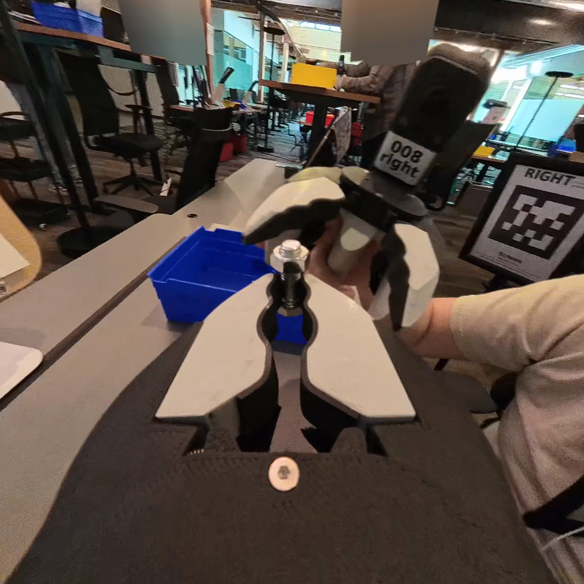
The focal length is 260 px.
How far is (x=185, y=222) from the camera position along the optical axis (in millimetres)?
808

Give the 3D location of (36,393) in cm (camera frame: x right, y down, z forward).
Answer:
(-33.4, 13.3, 33.6)

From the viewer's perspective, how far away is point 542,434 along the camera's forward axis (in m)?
0.319

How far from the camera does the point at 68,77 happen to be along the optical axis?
2029mm

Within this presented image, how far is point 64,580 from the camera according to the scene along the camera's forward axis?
3.8 centimetres

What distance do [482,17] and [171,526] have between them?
6909mm

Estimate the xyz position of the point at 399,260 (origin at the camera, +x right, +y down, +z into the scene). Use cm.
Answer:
(6.0, -1.8, 14.4)

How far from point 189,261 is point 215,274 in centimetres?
7.8

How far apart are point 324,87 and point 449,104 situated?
1729 millimetres

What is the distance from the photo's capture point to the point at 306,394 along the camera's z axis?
7.1cm

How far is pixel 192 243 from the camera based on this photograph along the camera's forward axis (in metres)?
0.530

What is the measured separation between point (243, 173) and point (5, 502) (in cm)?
153.7

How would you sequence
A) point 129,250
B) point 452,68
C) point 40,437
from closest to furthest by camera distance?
point 452,68 → point 40,437 → point 129,250

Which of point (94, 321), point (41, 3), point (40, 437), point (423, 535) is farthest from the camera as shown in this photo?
point (41, 3)

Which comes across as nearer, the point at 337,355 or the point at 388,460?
the point at 388,460

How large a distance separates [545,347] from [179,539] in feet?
1.432

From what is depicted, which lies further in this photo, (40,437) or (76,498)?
(40,437)

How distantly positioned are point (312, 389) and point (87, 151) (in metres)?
5.369

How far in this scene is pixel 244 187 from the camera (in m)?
1.283

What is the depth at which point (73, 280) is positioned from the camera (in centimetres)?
52.2

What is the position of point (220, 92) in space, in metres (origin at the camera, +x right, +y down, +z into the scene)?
(-1.104, -3.065, 3.992)

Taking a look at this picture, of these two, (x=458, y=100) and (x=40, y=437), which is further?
(x=40, y=437)

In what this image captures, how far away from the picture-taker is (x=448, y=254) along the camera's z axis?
8.480ft
